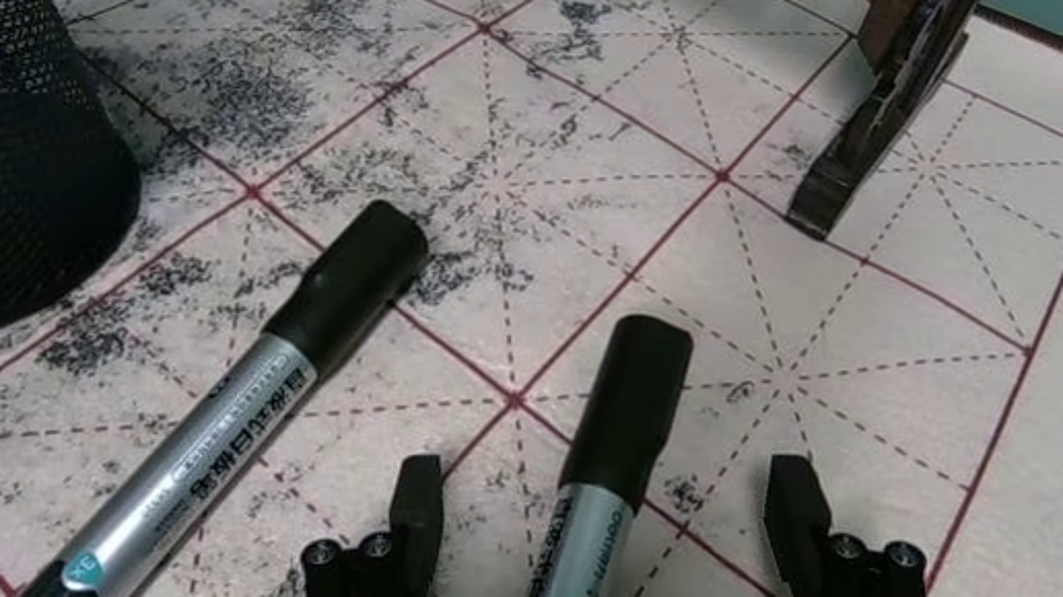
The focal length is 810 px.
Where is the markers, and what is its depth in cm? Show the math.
Pixel: (223, 431)
Endpoints: (148, 455), (206, 508)
Span in pixels = sqrt((206 - 148)^2 + (508 - 455)^2) = 79 px
Real span ≈ 1.7 cm
Distance from the camera = focal length * real span / span in pixels = 810 * 1.7 / 79 = 17.4 cm
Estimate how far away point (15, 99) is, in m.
0.18
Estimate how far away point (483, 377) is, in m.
0.21
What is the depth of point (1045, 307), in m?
0.23
